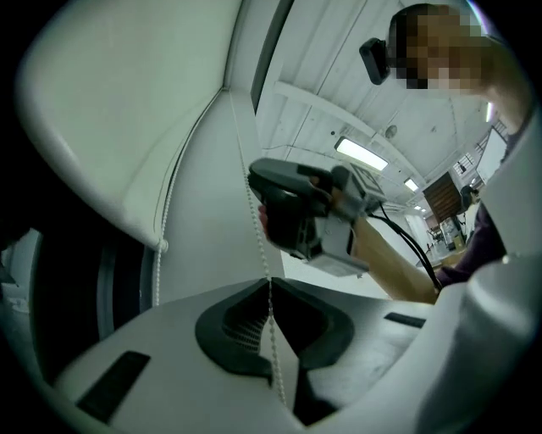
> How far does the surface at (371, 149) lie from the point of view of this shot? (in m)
That's 1.583 m.
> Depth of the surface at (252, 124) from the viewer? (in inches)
20.2 in, roughly.
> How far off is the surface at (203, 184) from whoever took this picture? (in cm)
29.0 cm or so.
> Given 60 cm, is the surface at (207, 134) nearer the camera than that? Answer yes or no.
yes
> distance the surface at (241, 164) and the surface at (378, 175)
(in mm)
It comes to 3497 mm.
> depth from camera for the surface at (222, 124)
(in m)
About 0.445 m.
